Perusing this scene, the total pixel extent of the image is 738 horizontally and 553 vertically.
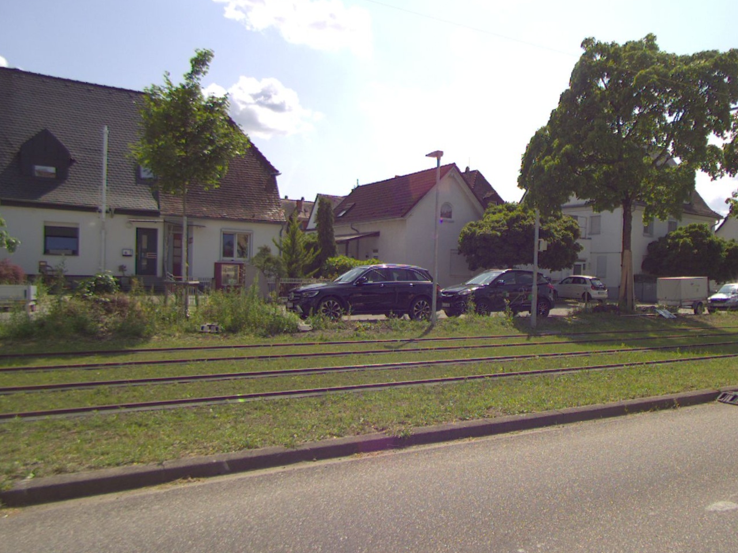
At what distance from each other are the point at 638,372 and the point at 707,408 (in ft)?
9.19

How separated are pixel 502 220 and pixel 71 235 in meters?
20.0

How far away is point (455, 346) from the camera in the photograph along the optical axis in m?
12.2

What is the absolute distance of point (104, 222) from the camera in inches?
1012

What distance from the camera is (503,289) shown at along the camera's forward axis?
18.7 metres

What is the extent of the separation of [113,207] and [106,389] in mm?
19800

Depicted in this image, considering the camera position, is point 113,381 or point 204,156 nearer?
point 113,381

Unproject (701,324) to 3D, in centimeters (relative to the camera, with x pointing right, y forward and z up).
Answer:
(1172, 1889, -162)

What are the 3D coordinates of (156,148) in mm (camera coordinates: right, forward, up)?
(-4828, 13642, 2822)

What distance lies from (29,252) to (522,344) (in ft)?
69.3

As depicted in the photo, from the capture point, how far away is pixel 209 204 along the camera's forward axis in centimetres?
2787

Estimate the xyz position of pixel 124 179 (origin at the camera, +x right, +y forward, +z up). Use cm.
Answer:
(-1090, 2689, 420)

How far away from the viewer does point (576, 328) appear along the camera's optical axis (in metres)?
16.6

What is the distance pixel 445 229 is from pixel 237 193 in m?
12.1

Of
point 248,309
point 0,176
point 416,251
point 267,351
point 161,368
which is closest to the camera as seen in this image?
point 161,368

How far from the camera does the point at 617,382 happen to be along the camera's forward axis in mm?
8070

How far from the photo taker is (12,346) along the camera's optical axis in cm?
1105

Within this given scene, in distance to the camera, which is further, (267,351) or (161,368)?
(267,351)

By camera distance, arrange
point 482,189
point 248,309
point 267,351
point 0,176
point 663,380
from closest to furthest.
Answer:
point 663,380 < point 267,351 < point 248,309 < point 0,176 < point 482,189

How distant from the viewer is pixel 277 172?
30683mm

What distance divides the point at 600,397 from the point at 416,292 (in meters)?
10.3

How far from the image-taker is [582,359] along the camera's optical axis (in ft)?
34.7

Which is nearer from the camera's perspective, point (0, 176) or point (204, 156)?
point (204, 156)
